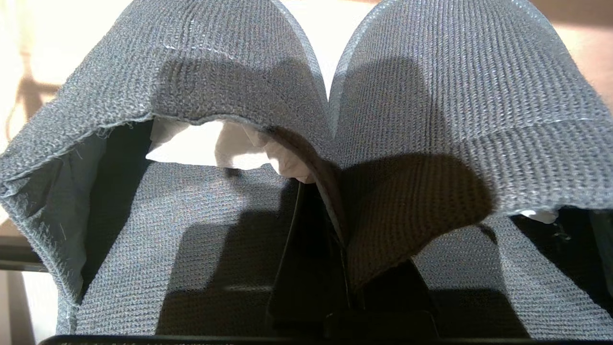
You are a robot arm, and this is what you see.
Prompt: I'd like the distance from the camera to the spot at pixel (23, 310). Answer in meters. Number only.
Response: 0.289

